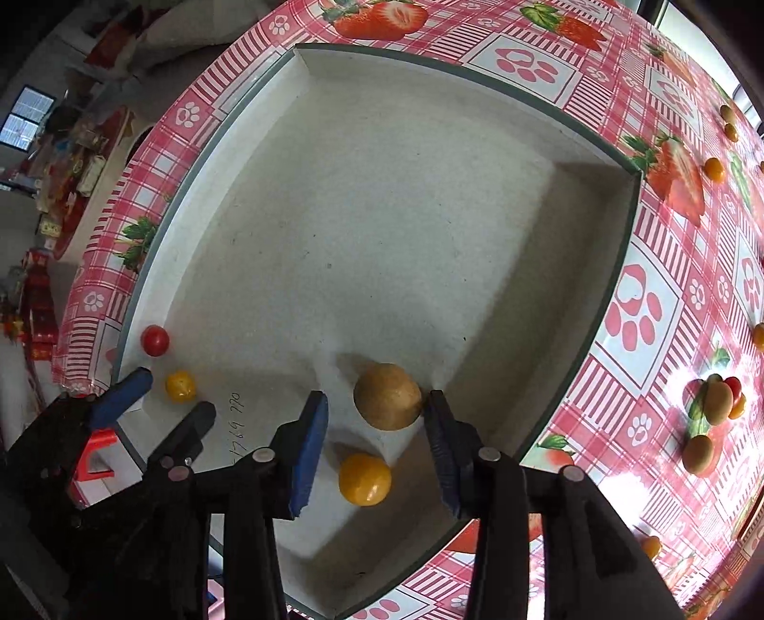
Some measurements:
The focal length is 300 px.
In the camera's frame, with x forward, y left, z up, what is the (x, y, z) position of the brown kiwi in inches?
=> (4.3, -0.2, -1.2)
